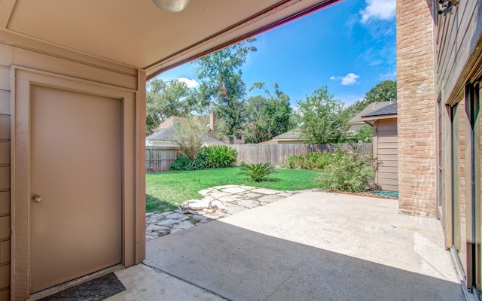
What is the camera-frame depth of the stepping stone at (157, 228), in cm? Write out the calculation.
Edge pixels: (146, 228), (169, 228)
Actual size across the view ≈ 39.2 cm
Size in the image = 169 − 146 = 23 px
Focal length ≈ 230 px
Depth = focal length × actual size ÷ size in the image = 230 × 39.2 ÷ 23 = 392.0 cm
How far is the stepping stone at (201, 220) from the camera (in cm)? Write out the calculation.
Edge pixels: (192, 219), (212, 220)
Actual size across the view ≈ 37.8 cm
Size in the image = √((212 − 192)² + (220 − 219)²) = 20 px
Depth = focal length × actual size ÷ size in the image = 230 × 37.8 ÷ 20 = 434.7 cm
